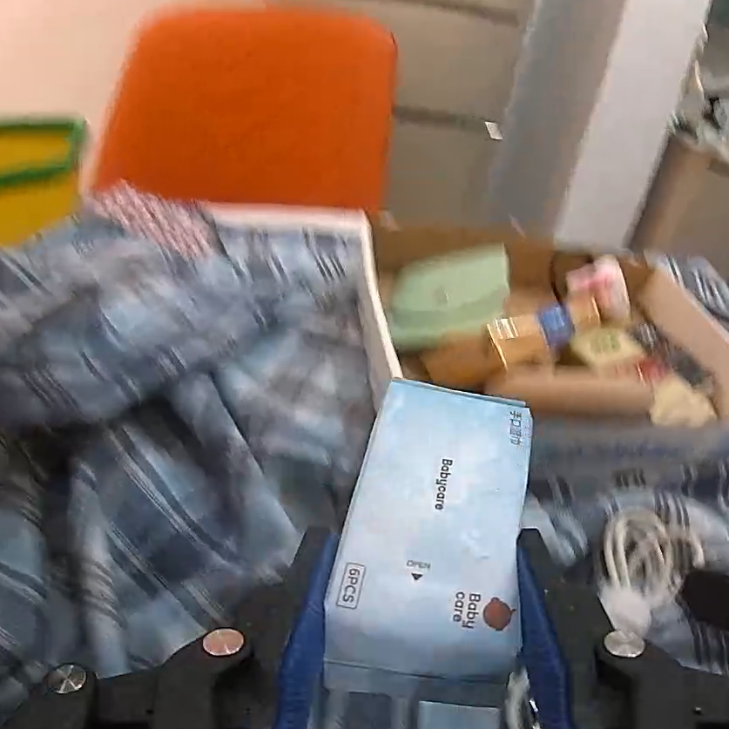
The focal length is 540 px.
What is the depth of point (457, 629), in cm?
9.9
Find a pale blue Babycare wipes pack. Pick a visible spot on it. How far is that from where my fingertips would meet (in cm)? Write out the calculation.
Where the fingertips would meet: pixel (415, 543), depth: about 13.1 cm
Pale blue Babycare wipes pack: pixel (421, 594), depth: about 10.4 cm
Ahead = object depth - fingertip depth = 10.4 - 13.1 = -2.7 cm
Right of the fingertips: about 0.1 cm
Down from the fingertips: about 0.4 cm
Distance = sqrt(ahead^2 + right^2 + down^2) = sqrt((-2.7)^2 + 0.1^2 + 0.4^2) = 2.7 cm
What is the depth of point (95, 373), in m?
0.178
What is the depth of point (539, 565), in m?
0.104
